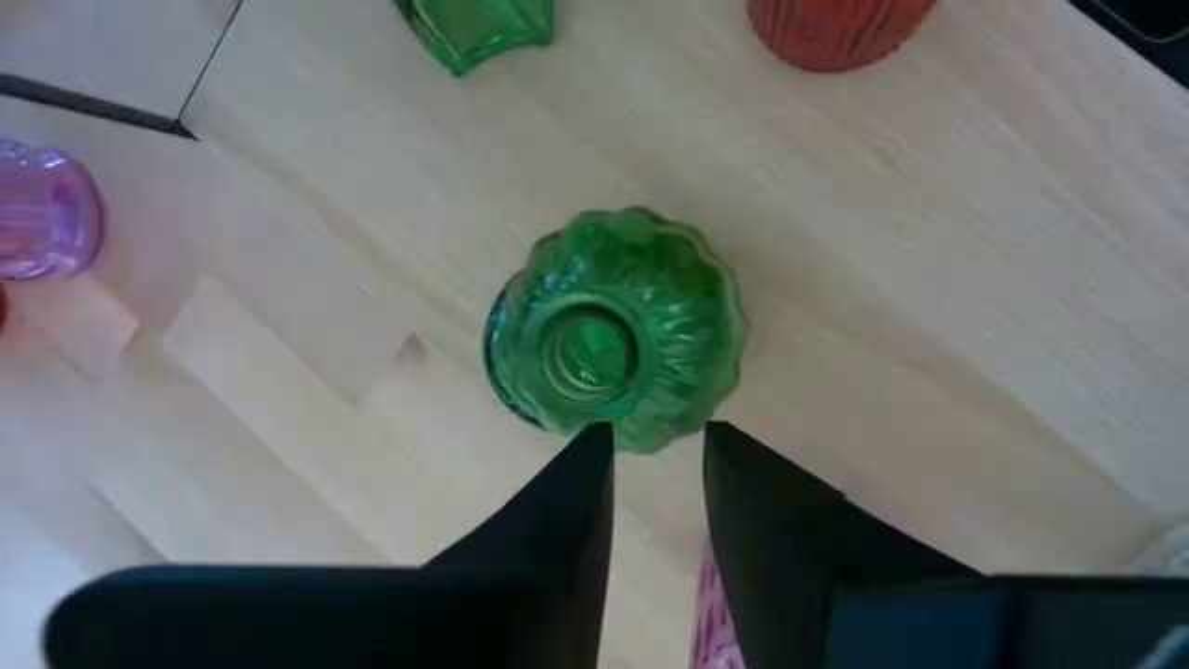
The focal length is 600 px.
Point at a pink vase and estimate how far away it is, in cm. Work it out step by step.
Location: (38, 210)
Edge pixels: (52, 149), (52, 277)
Apparent span = 277 - 149 = 128 px
Real span: about 6.1 cm
Depth = focal length * real span / apparent span = 600 * 6.1 / 128 = 28.6 cm
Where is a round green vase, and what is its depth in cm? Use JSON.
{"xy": [617, 357], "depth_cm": 13.2}
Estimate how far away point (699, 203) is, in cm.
18.5
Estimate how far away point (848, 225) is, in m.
0.18
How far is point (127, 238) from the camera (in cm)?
28.9
